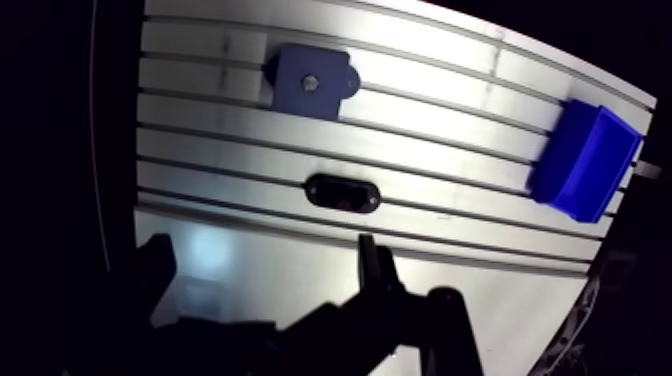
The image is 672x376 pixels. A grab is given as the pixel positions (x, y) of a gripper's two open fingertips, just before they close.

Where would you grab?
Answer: [[347, 161], [348, 221]]

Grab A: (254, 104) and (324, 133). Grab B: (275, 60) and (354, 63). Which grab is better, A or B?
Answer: B

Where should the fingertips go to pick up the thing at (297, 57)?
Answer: [[272, 73], [350, 86]]

